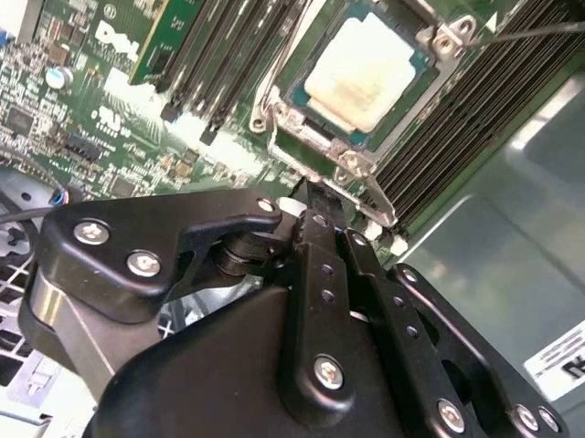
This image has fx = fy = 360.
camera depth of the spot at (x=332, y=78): 171 mm
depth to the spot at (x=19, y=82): 174 mm
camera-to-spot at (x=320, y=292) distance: 83 mm
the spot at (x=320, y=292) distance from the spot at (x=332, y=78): 122 mm
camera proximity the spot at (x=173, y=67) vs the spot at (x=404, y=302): The spot at (x=404, y=302)
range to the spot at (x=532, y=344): 139 mm
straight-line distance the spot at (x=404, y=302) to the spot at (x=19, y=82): 200 mm
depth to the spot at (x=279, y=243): 114 mm
